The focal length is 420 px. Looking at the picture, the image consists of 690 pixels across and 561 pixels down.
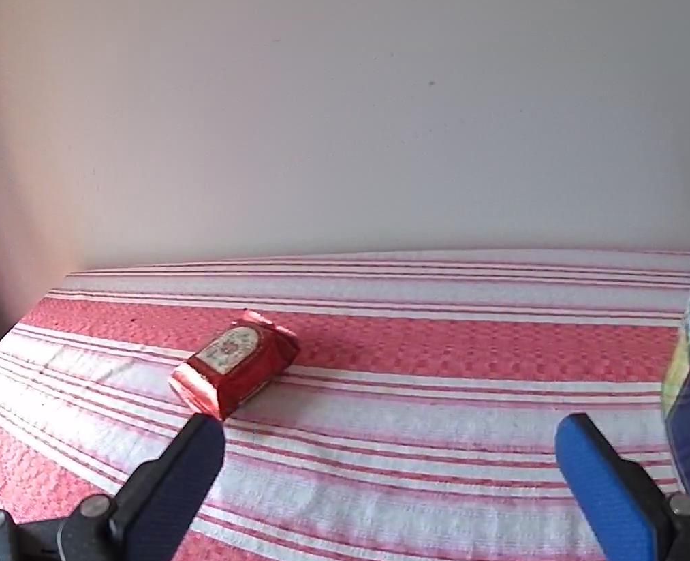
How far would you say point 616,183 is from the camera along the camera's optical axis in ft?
0.881

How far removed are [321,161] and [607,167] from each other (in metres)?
0.228

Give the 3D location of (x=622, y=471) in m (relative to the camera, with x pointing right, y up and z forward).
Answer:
(0.060, -0.042, 0.070)

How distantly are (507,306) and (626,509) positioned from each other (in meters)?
0.211

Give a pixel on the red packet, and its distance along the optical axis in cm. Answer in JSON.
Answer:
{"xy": [234, 365], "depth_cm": 20.7}

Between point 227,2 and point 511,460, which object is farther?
point 227,2

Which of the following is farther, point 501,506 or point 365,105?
point 365,105

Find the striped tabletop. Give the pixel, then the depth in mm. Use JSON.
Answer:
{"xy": [401, 517], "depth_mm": 153}

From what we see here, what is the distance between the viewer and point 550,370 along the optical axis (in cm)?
20.7

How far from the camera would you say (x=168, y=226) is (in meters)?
0.411

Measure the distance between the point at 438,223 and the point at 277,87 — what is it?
17.2cm

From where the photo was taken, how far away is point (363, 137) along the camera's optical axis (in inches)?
12.26

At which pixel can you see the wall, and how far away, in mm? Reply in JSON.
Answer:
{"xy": [401, 73], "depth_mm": 276}

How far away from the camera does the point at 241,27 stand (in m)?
0.285

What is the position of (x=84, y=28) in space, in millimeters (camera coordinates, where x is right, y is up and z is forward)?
(-275, 258, 309)

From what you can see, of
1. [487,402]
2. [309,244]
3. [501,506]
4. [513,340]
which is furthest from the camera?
[309,244]

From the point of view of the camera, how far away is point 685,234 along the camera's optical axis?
0.268 metres

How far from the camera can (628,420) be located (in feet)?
0.535

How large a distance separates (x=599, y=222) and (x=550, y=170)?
6.2cm

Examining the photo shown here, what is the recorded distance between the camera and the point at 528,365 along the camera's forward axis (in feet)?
0.705
